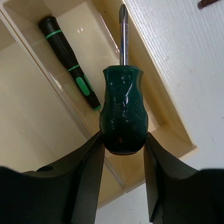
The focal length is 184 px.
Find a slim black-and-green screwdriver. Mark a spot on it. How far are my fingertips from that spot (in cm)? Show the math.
Where the fingertips would meet: pixel (124, 135), depth ~ 14.9 cm
Slim black-and-green screwdriver: pixel (68, 65), depth ~ 18.1 cm
Ahead = object depth - fingertip depth = 18.1 - 14.9 = 3.2 cm
Right of the fingertips ~ -5.7 cm
Down from the fingertips ~ -6.6 cm
Distance = sqrt(ahead**2 + right**2 + down**2) = sqrt(3.2**2 + (-5.7)**2 + (-6.6)**2) = 9.3 cm
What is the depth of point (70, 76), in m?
0.19
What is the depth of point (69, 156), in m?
0.09
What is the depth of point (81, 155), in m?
0.09
